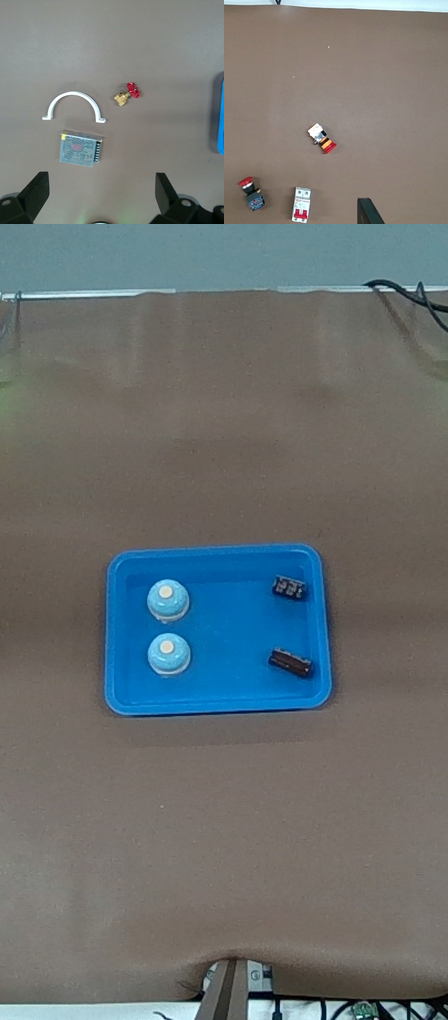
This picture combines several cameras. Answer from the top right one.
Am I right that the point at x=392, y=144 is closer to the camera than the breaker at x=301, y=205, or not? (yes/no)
No.

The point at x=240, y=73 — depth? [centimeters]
66.5

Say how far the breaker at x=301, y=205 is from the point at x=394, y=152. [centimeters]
27.7

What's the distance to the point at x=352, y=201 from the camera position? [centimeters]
67.4

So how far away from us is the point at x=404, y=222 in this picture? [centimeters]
68.8

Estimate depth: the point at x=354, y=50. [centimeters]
71.7

